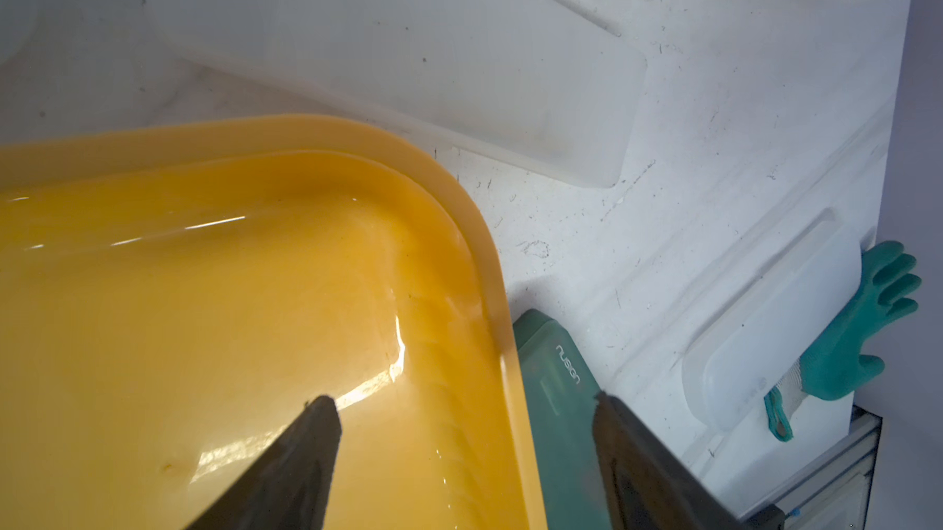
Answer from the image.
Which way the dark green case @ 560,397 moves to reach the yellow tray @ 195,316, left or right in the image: left.
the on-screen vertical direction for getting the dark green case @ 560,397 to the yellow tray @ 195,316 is up
